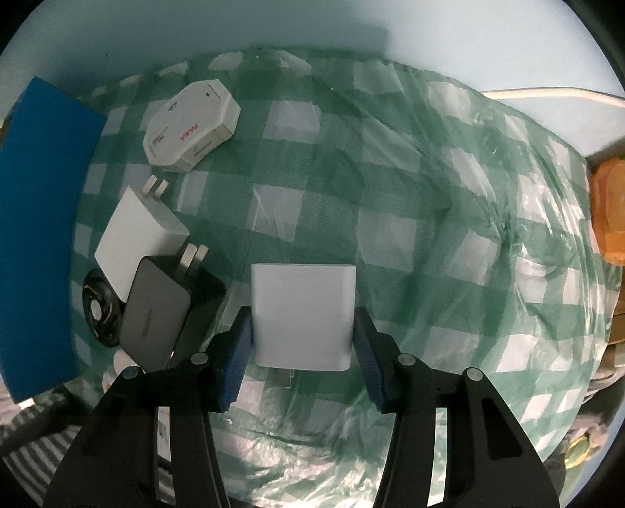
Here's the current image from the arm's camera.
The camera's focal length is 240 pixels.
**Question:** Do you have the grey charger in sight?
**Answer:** Yes

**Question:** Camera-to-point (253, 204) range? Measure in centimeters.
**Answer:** 14.0 cm

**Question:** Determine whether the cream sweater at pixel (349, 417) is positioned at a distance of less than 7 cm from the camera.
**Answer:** Not in the image

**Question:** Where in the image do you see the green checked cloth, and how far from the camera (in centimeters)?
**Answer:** (391, 219), 12.9 cm

